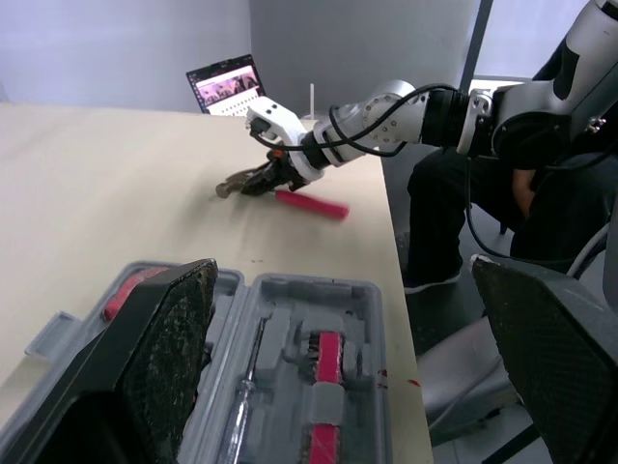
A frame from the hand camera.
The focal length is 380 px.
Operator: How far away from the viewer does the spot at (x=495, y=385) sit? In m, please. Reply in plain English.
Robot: Looking through the camera, the spot at (x=495, y=385) is about 0.398 m away.
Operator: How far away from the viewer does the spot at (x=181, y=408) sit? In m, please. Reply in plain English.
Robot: Looking through the camera, the spot at (x=181, y=408) is about 0.076 m away.
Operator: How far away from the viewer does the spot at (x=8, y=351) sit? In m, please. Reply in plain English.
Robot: Looking through the camera, the spot at (x=8, y=351) is about 0.303 m away.
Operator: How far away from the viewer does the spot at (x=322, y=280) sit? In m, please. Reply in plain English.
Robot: Looking through the camera, the spot at (x=322, y=280) is about 0.355 m away.
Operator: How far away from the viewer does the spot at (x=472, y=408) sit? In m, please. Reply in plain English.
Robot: Looking through the camera, the spot at (x=472, y=408) is about 0.422 m away.
